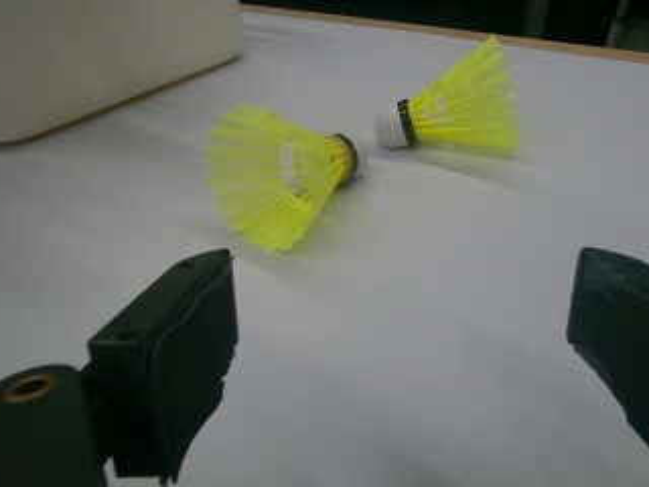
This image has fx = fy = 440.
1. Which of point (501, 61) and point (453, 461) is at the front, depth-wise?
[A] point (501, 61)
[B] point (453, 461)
[B] point (453, 461)
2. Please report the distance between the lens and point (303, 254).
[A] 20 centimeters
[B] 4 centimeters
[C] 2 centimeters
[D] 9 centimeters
[A] 20 centimeters
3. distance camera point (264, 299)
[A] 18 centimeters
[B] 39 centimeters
[A] 18 centimeters
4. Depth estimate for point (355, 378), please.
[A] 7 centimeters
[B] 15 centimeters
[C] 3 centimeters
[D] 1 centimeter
[B] 15 centimeters
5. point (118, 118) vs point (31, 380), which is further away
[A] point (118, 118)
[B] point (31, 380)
[A] point (118, 118)
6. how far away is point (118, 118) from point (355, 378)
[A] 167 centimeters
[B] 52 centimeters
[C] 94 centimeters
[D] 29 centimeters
[D] 29 centimeters
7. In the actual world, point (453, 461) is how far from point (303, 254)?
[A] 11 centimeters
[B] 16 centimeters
[A] 11 centimeters
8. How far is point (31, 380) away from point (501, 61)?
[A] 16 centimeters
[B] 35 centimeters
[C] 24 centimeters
[C] 24 centimeters
